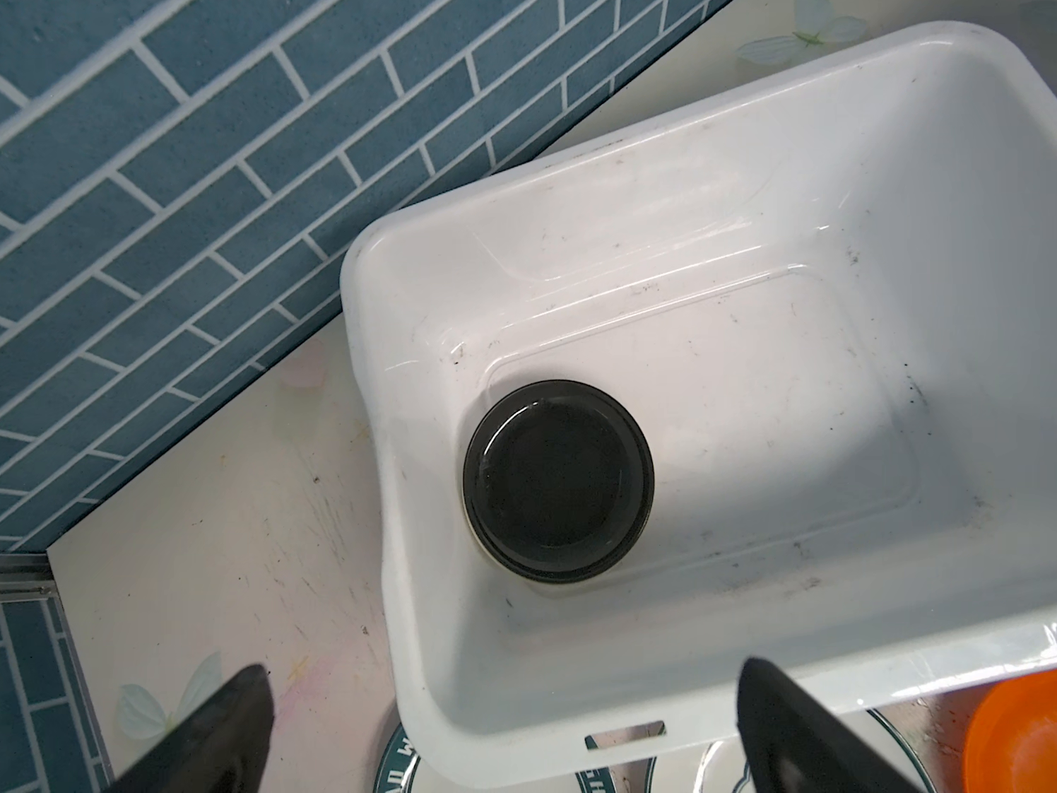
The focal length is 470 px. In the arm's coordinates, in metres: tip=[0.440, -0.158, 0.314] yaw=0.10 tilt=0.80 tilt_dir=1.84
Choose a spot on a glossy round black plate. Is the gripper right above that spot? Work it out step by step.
Glossy round black plate: pixel (559, 459)
Where the gripper would land: (563, 604)
Offset right in the picture ≈ 0.003 m
Offset up in the picture ≈ 0.104 m
Picture right, in the arm's axes = (cos(yaw), sin(yaw)) = (cos(0.10), sin(0.10)) = (0.995, 0.100)
Picture up, in the arm's axes = (-sin(yaw), cos(yaw)) = (-0.100, 0.995)
Move = offset right * picture right + offset up * picture up = 0.003 * (0.995, 0.100) + 0.104 * (-0.100, 0.995) = (-0.007, 0.104) m
New position = tip + move = (0.440, -0.158) + (-0.007, 0.104) = (0.433, -0.054) m
Length of the move = sqrt((-0.007)^2 + 0.104^2) = 0.104 m
Lined up (within 0.02 m)? 0.104 >= 0.02, so no
